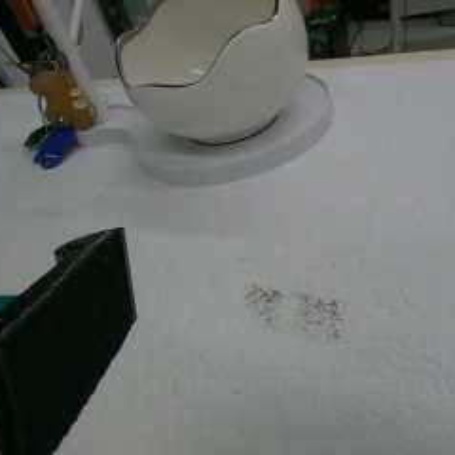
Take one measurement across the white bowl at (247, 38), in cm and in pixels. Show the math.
Physical size ~ 12.8 cm
Edges: (120, 72), (304, 72)
Size in the image = 304 - 120 = 184 px
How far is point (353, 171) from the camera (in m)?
0.268
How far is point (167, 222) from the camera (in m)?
0.266
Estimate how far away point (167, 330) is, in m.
0.198
